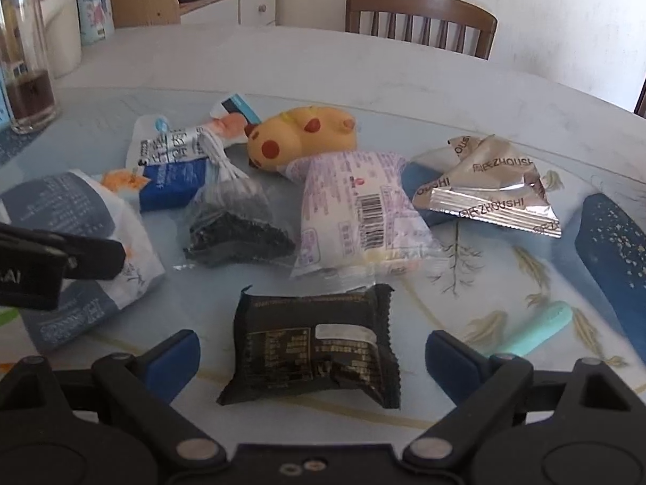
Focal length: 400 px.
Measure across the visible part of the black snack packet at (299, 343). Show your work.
Physical span ~ 6.4 cm
Endpoints: (233, 342), (391, 346)
Apparent span = sqrt((391 - 233)**2 + (346 - 342)**2) = 158 px
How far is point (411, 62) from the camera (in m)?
0.493
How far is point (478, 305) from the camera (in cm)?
20.1
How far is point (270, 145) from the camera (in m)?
0.247
